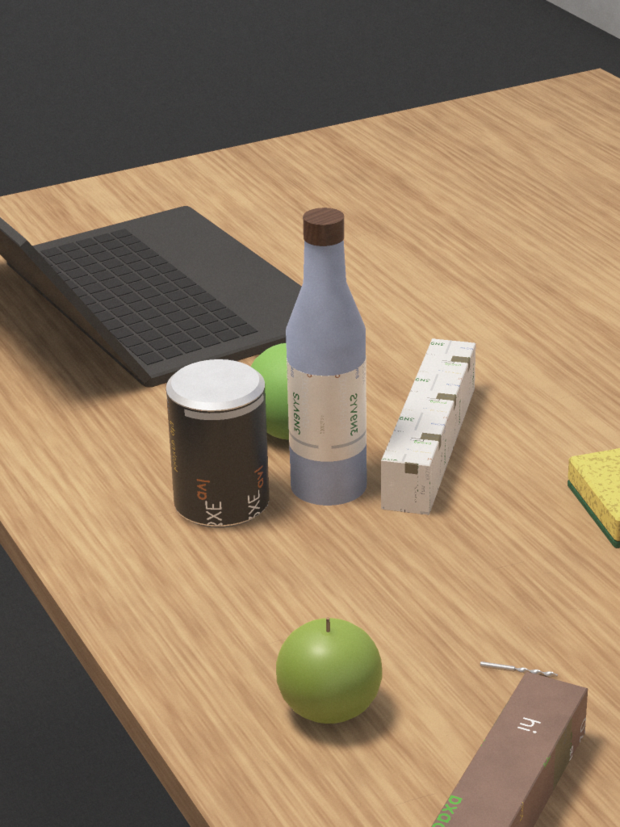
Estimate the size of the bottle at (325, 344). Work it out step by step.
Real size: about 23.6 cm
Opposite edges: (323, 207), (329, 505)
Size in the image = sqrt((329 - 323)^2 + (505 - 207)^2) = 298 px
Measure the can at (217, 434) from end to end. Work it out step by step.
Real size: about 12.7 cm
Opposite edges: (214, 359), (221, 526)
Size in the image = sqrt((221 - 214)^2 + (526 - 359)^2) = 167 px
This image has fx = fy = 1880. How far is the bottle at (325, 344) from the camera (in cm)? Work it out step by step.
Depth = focal length * real size / size in the image = 1880 * 23.6 / 298 = 148.9 cm
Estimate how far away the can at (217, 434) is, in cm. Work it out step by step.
Depth = focal length * real size / size in the image = 1880 * 12.7 / 167 = 143.0 cm
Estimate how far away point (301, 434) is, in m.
1.435
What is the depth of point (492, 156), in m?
2.052
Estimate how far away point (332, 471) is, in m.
1.444
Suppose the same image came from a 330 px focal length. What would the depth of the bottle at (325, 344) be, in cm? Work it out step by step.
Depth = focal length * real size / size in the image = 330 * 23.6 / 298 = 26.1 cm
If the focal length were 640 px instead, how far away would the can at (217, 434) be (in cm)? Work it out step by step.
Depth = focal length * real size / size in the image = 640 * 12.7 / 167 = 48.7 cm
